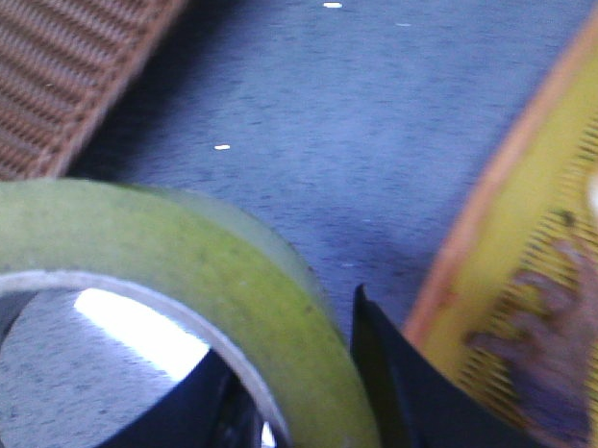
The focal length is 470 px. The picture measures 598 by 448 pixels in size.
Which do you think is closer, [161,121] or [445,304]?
[445,304]

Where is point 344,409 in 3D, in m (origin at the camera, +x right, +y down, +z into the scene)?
(0.008, 0.034, 0.087)

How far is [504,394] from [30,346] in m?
0.282

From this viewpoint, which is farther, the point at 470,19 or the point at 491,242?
the point at 470,19

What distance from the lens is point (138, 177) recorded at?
12.52 inches

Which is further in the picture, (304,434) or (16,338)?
(16,338)

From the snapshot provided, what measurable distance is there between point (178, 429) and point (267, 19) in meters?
0.323

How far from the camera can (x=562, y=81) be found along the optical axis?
0.251m

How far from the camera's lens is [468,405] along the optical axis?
73mm

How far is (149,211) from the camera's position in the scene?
0.272 ft

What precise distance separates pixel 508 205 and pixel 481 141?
73 millimetres

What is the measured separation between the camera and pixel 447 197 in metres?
0.310

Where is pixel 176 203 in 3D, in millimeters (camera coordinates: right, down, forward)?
(-22, -4, 85)

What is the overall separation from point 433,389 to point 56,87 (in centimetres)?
32.5

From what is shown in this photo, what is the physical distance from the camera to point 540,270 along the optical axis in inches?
10.91

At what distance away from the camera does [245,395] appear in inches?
3.38

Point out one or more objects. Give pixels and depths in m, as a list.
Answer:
- tape (186, 280): 0.082 m

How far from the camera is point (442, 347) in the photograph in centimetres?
25.1
